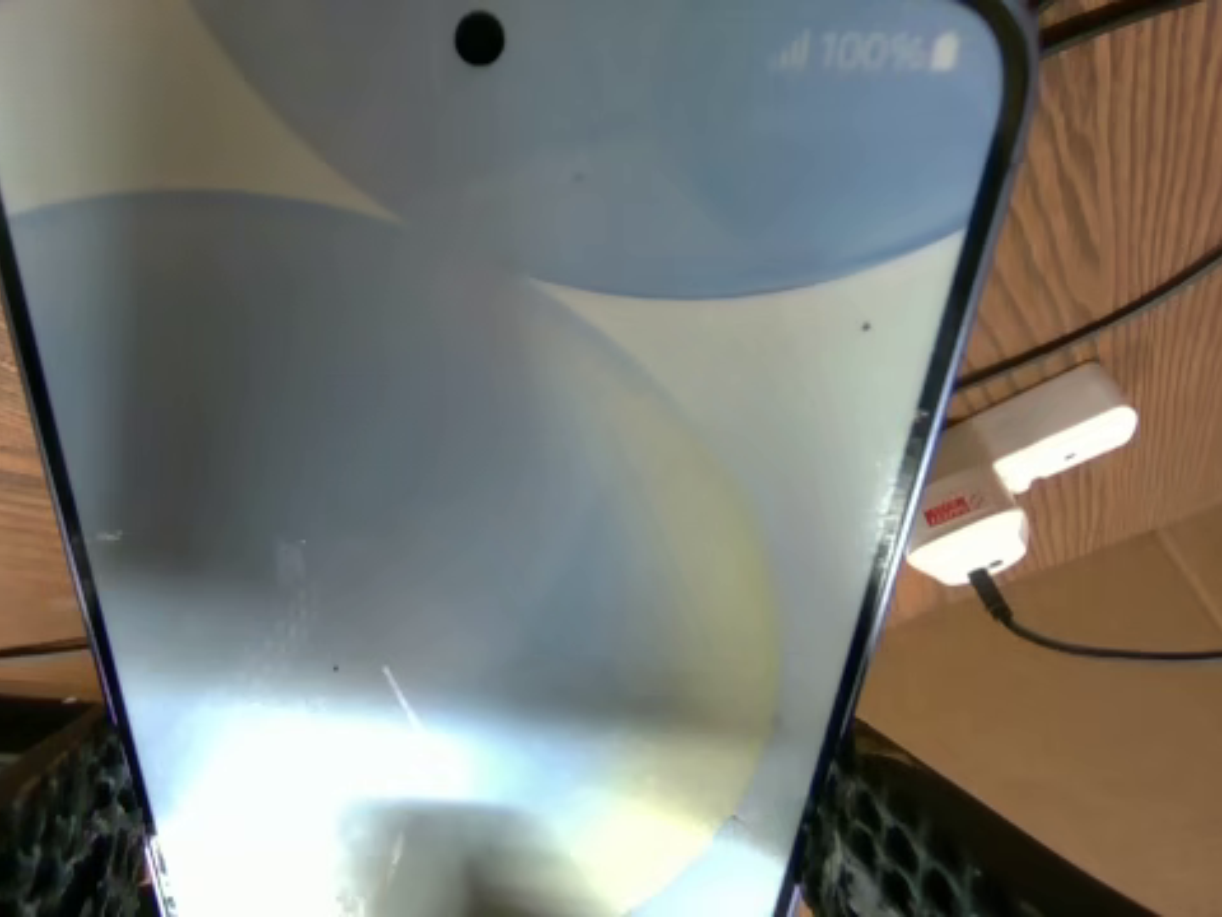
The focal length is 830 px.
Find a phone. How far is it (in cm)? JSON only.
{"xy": [492, 276], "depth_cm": 6.3}
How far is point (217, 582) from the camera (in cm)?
7.5
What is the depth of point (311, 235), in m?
0.06
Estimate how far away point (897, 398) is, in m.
0.07
